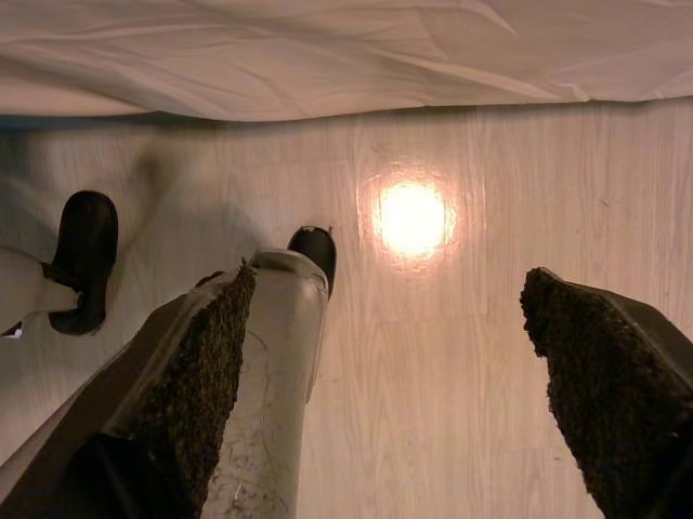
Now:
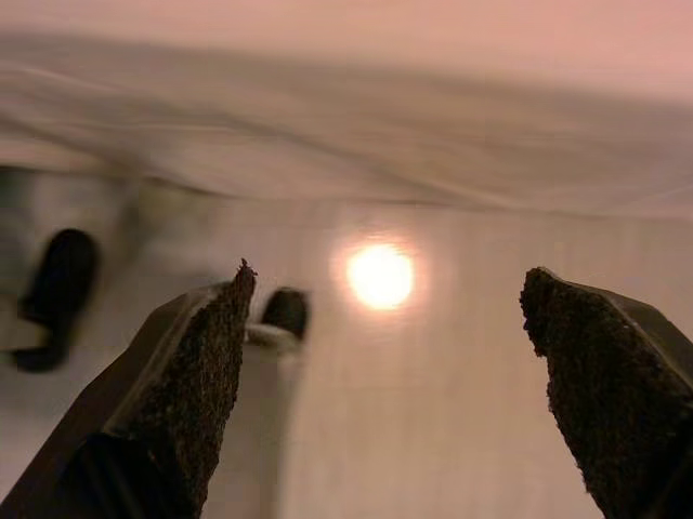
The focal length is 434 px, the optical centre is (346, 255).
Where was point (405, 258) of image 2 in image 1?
[431, 182]
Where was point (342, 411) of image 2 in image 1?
[381, 346]
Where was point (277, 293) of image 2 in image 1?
[300, 232]
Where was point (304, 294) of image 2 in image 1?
[329, 231]
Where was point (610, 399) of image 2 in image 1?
on the gripper
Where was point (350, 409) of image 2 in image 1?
[388, 343]
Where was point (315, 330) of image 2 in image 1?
[343, 267]
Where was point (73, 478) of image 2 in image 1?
on the gripper
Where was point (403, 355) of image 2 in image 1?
[438, 283]
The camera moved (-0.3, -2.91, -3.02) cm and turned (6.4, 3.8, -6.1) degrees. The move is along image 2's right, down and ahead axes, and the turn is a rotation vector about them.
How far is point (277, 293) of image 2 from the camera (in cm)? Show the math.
Match in image 1: (300, 232)
Lens distortion: small
With the camera's turn undone = (300, 232) rotated by (-6.4, -3.8, 6.1) degrees = (271, 274)
Disparity in y = 274 - 293 = -19 px
Pixels from centre = 274 - 255 = 19 px
Depth = (focal length * move down - pixels from centre * move ahead) / disparity = (434 * (-2.91) - 19 * (-3.02)) / (-19) = (-1262.94 - (-57.38)) / (-19) = -1205.56 / (-19) = 63.5 cm
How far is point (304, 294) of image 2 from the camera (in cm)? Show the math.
Match in image 1: (329, 231)
Lens distortion: small
With the camera's turn undone = (329, 231) rotated by (-6.4, -3.8, 6.1) degrees = (300, 276)
Disparity in y = 276 - 294 = -18 px
Pixels from centre = 276 - 255 = 21 px
Depth = (focal length * move down - pixels from centre * move ahead) / disparity = (434 * (-2.91) - 21 * (-3.02)) / (-18) = (-1262.94 - (-63.42)) / (-18) = -1199.52 / (-18) = 66.6 cm
